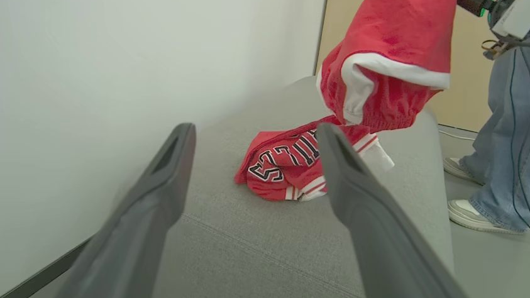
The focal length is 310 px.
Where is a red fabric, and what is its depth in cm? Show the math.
Pixel: (282, 158)
Endpoints: (282, 131), (297, 197)
Apparent size = √((297 − 282)² + (197 − 131)²) = 68 px
True size ≈ 10.9 cm
Distance from the camera = focal length × true size ÷ apparent size = 310 × 10.9 ÷ 68 = 49.7 cm
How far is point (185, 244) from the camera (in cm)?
47.3
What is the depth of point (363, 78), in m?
0.284
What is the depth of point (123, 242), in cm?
6.5
